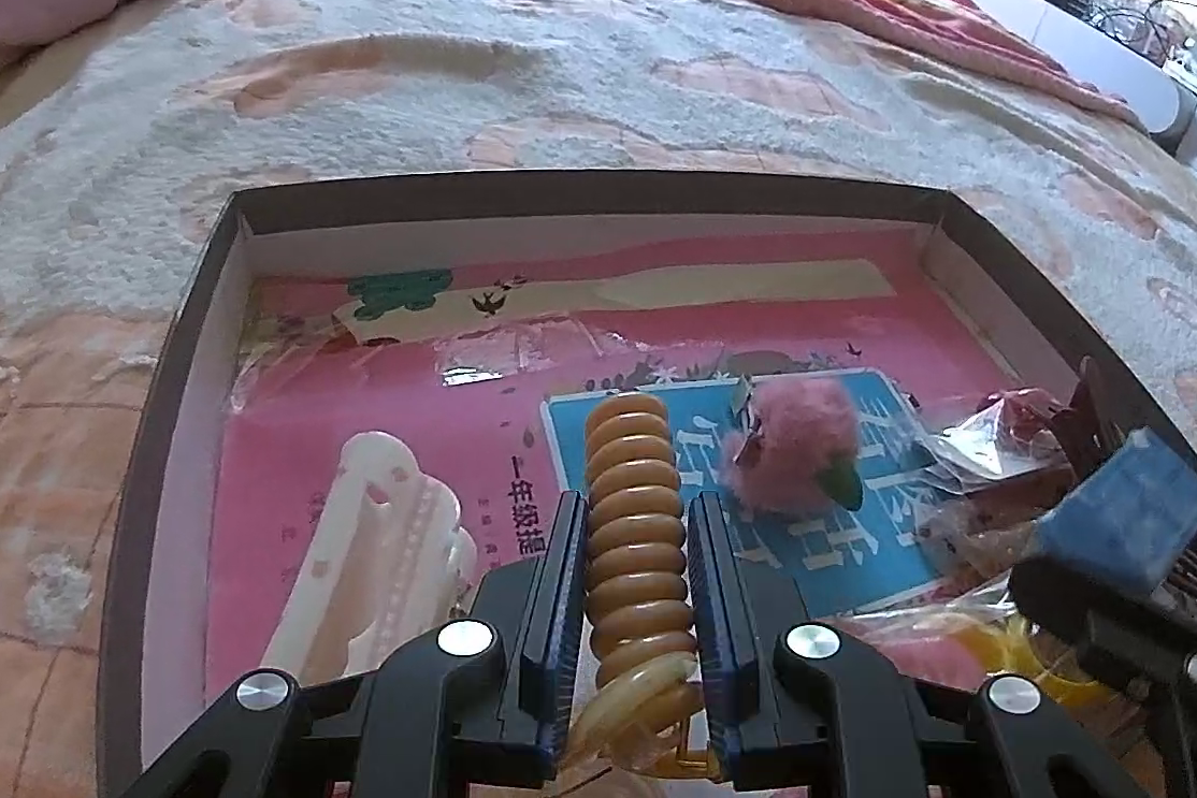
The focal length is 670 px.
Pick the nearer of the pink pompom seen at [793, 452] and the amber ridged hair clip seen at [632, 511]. the amber ridged hair clip
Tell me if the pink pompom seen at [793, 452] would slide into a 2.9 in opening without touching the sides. yes
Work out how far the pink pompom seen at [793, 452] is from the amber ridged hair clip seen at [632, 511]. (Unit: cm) roughly 5.5 cm
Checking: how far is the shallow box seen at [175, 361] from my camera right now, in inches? roughly 5.3 in
